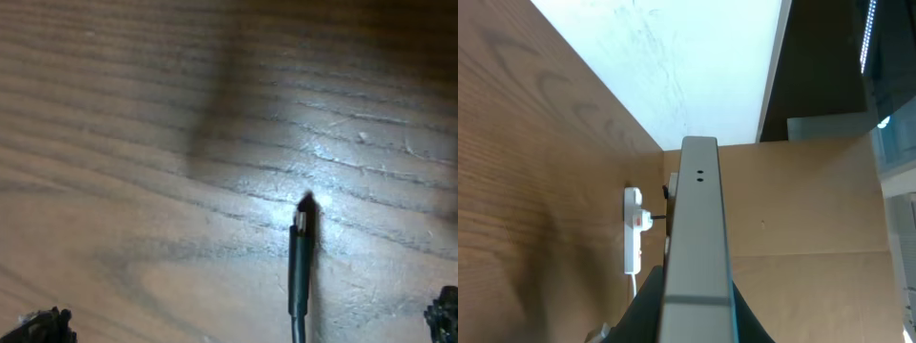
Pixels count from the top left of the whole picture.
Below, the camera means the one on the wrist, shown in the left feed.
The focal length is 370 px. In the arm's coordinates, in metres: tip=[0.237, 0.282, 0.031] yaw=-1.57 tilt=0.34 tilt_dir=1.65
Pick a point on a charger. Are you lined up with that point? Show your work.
Charger: pixel (299, 273)
Spot straight below the gripper: (276, 249)
Offset right in the image ≈ 0.010 m
Offset up in the image ≈ -0.004 m
Image right, in the arm's axes = (cos(yaw), sin(yaw)) = (cos(-1.57), sin(-1.57)) = (0.001, -1.000)
Image up, in the arm's axes = (-sin(yaw), cos(yaw)) = (1.000, 0.001)
Move = offset right · image right + offset up · image up = 0.010 · (0.001, -1.000) + (-0.004) · (1.000, 0.001) = (-0.004, -0.010) m
Goal = tip + move = (0.237, 0.282) + (-0.004, -0.010) = (0.233, 0.272) m
Distance to move = √((-0.004)² + (-0.010)²) = 0.011 m
Lined up (within 0.02 m)? 0.011 < 0.02, so yes
